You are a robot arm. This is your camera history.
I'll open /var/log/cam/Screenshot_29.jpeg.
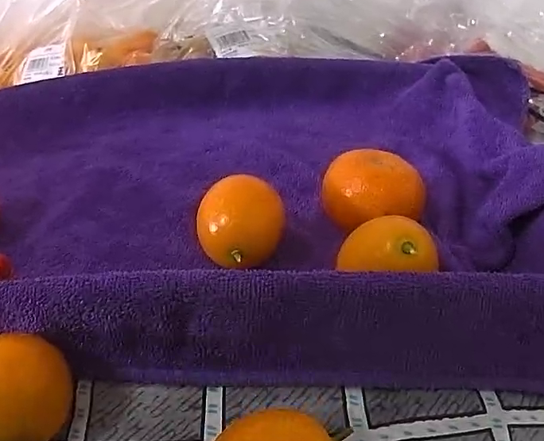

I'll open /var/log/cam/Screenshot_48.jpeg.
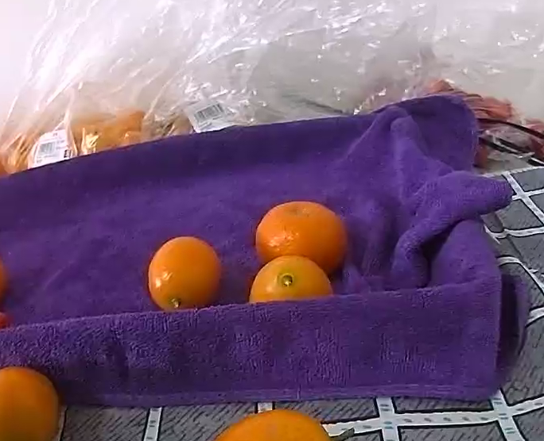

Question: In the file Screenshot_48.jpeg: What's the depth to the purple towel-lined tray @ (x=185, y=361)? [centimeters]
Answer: 16.3

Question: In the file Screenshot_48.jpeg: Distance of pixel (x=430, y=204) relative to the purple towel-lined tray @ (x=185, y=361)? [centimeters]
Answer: 12.4

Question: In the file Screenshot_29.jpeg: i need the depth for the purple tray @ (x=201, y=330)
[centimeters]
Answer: 13.1

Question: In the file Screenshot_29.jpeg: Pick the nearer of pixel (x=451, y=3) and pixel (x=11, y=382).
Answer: pixel (x=11, y=382)

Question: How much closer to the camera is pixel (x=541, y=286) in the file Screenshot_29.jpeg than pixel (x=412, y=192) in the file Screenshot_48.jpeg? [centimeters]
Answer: 11.8

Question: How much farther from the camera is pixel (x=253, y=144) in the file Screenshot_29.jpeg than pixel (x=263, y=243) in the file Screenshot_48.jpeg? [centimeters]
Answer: 3.9

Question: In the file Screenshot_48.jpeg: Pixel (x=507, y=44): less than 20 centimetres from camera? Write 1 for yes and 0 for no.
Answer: 0

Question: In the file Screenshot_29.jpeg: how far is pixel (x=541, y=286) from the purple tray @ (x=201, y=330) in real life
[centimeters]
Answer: 9.9

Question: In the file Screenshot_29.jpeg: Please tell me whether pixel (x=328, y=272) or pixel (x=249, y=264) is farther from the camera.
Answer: pixel (x=249, y=264)

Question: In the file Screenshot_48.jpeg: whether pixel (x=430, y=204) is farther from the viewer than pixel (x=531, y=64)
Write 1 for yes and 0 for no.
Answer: 0

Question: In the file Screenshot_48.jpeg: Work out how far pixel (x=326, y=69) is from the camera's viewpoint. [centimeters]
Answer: 36.1

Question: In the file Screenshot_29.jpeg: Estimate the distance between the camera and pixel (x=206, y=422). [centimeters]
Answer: 13.3

